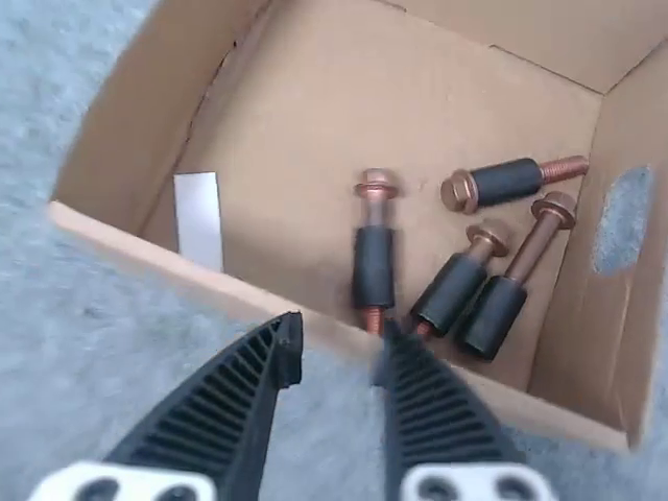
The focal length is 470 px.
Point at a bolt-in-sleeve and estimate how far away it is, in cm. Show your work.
Position in the image: (374, 253)
Edges: (373, 227), (373, 306)
Apparent size = 306 − 227 = 79 px
True size ≈ 3.6 cm
Distance = focal length × true size / apparent size = 470 × 3.6 / 79 = 21.4 cm
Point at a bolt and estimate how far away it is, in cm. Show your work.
Position in the image: (553, 211)
Edges: (508, 266), (569, 196)
Apparent size = √((569 − 508)² + (266 − 196)²) = 93 px
True size ≈ 4.3 cm
Distance = focal length × true size / apparent size = 470 × 4.3 / 93 = 21.7 cm
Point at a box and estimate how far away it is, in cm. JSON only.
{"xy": [279, 96], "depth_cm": 23.2}
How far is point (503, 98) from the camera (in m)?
0.249
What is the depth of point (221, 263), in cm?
20.7
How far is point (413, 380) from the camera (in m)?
0.102
